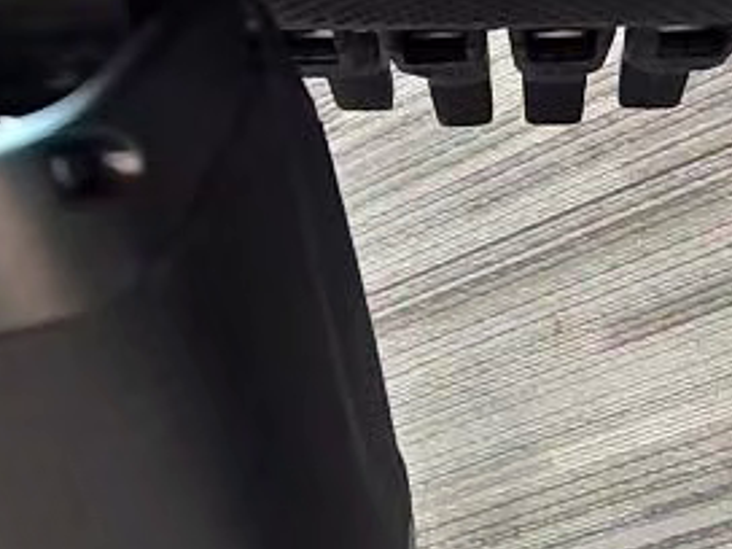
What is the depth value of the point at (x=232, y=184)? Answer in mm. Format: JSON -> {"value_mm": 57}
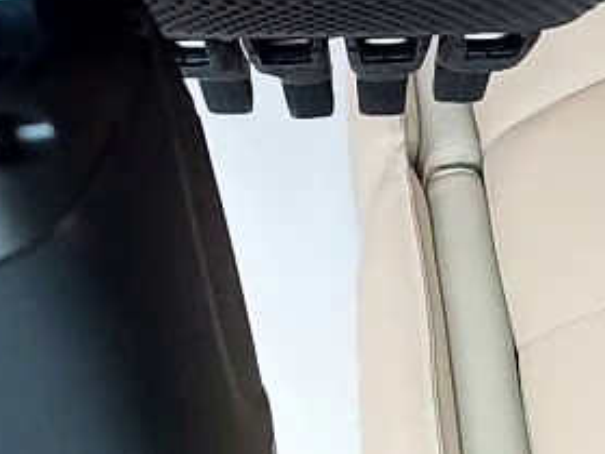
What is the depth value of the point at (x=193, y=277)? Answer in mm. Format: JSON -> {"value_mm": 62}
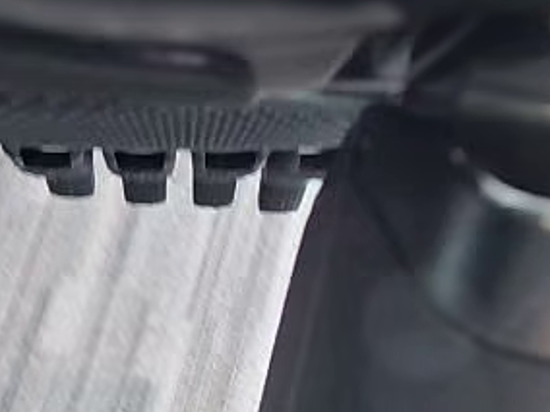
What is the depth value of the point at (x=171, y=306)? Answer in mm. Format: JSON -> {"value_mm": 648}
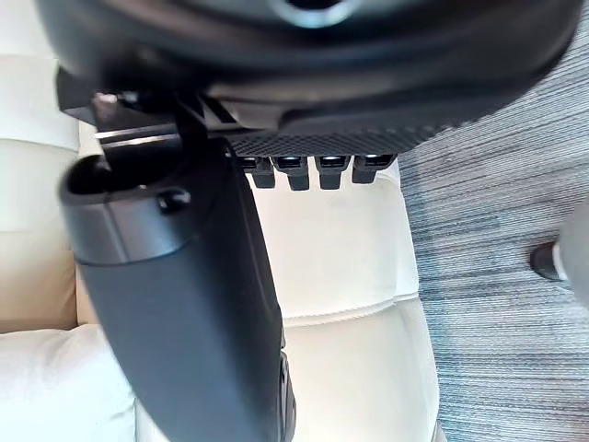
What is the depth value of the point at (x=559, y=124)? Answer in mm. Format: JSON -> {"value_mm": 508}
